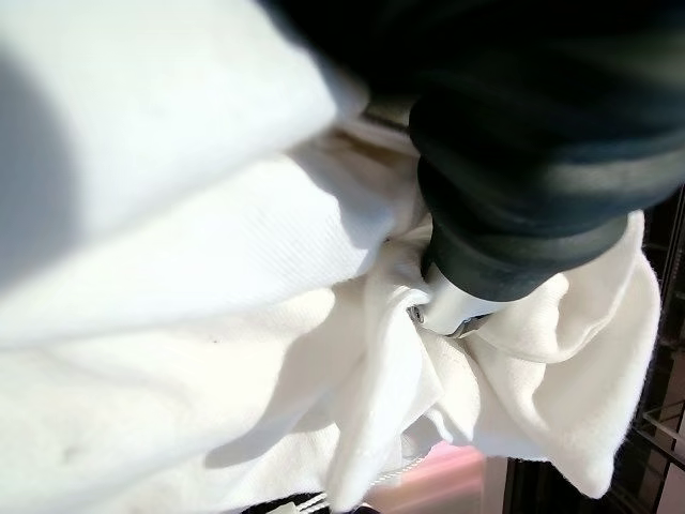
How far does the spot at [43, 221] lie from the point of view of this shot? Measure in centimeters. 7 cm
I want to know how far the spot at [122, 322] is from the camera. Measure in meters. 0.08 m
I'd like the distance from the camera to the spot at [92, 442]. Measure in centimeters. 8 cm
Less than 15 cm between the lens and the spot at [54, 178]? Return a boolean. true
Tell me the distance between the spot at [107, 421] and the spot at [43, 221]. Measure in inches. 2 in
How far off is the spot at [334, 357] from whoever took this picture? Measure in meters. 0.09 m
